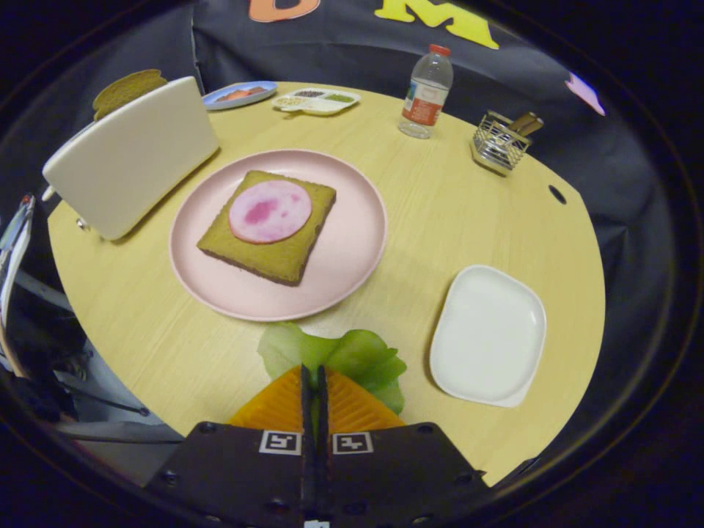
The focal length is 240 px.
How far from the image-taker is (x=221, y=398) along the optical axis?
0.447ft

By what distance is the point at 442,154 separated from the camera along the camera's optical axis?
0.337m

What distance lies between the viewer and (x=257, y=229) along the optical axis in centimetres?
18.7

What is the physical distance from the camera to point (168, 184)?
0.207 metres

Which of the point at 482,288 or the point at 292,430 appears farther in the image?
the point at 482,288

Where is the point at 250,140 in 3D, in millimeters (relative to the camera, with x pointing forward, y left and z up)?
(303, 155, 230)

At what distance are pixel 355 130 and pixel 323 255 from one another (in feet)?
0.948

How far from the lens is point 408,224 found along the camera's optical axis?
24.5cm

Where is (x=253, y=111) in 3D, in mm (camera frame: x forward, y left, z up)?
(363, 193, 374)

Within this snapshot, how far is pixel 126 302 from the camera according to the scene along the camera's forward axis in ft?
0.510

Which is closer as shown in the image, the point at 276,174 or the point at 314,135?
the point at 276,174

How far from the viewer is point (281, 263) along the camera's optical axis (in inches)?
7.15

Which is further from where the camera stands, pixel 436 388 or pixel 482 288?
pixel 482 288

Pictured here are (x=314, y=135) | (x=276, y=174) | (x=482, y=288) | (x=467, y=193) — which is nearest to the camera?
(x=482, y=288)

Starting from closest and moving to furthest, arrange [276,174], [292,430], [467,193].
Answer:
1. [292,430]
2. [276,174]
3. [467,193]

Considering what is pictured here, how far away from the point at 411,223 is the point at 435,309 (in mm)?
107

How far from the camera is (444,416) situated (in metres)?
0.151

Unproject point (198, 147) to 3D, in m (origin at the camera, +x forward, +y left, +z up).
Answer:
(0.221, 0.193, 0.178)

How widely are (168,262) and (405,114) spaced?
42.7cm

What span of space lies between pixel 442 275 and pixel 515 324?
0.110 meters

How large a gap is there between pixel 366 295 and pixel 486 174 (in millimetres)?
330

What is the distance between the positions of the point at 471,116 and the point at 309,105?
49.4 cm

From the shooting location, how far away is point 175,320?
16.1 cm
